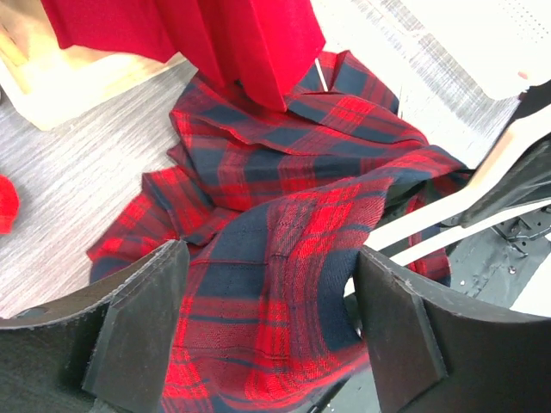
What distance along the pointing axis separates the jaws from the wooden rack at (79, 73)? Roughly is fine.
29 cm
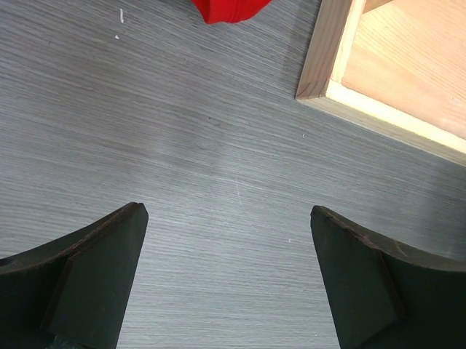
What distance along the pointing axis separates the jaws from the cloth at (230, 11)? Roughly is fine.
15 cm
